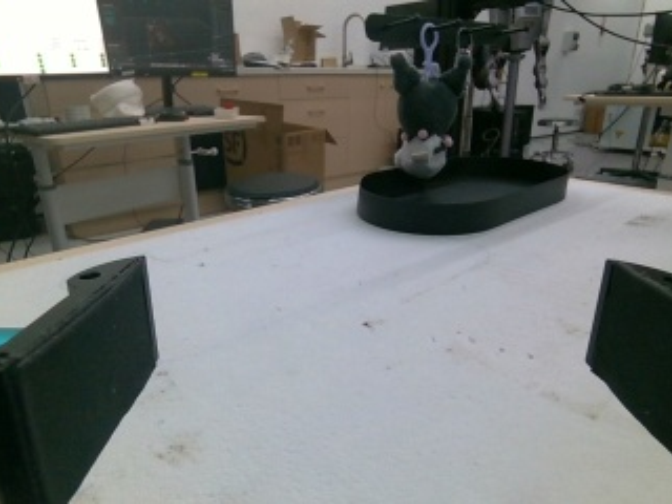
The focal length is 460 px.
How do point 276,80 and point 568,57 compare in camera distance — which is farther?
point 568,57

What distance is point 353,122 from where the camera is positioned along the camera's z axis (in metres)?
3.245

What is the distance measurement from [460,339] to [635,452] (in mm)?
94

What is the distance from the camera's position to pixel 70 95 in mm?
1940

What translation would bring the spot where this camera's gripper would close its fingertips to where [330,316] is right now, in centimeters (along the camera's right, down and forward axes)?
(-1.0, 3.2, 16.4)

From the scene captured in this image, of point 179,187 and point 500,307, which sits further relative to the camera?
point 179,187

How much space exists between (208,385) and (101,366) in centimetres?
15.3

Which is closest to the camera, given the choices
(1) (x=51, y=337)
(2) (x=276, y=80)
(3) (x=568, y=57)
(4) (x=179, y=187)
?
(1) (x=51, y=337)

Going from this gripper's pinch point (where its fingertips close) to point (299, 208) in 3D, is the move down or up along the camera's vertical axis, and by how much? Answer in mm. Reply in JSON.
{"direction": "up", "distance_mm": 55}

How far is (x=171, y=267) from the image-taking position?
1.150 ft

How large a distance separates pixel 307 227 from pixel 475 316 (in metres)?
0.207

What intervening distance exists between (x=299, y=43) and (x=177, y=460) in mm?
3187

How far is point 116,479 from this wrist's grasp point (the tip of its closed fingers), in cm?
12.6

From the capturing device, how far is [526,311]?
0.924 ft

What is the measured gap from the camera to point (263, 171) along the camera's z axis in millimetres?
2432

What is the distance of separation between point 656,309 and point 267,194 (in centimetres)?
135.6

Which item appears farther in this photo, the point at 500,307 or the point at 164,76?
the point at 164,76

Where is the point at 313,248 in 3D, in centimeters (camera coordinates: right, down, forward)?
(-1.9, -0.3, 38.7)

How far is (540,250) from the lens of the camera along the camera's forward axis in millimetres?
379

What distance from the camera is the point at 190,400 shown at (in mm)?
205

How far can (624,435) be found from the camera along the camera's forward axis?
0.604ft

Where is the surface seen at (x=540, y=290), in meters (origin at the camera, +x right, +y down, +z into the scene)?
(0.137, 0.026, 0.309)

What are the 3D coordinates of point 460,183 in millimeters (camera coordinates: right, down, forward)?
(165, -90, 606)

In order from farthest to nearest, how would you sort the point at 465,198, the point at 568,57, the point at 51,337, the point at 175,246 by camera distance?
1. the point at 568,57
2. the point at 465,198
3. the point at 175,246
4. the point at 51,337

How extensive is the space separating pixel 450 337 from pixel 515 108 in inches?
148.75

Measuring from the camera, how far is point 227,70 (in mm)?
1950

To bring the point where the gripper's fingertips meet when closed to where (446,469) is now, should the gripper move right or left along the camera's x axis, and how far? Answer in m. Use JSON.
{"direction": "right", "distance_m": 0.034}
